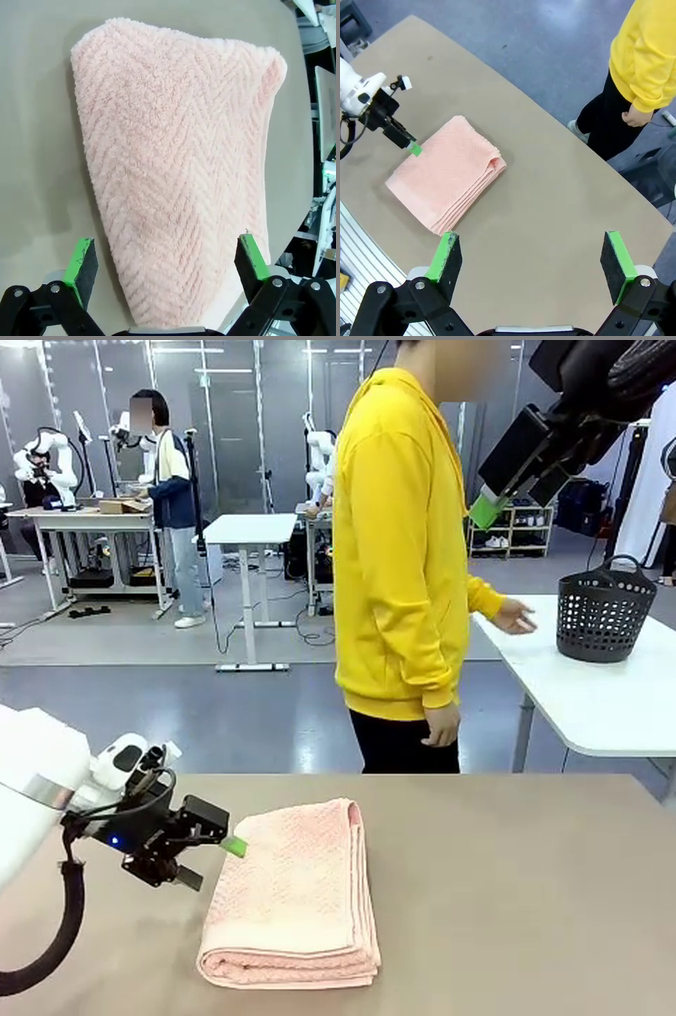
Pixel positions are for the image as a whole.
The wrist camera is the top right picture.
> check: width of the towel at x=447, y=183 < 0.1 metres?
Nope
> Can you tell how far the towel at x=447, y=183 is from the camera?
0.597 metres
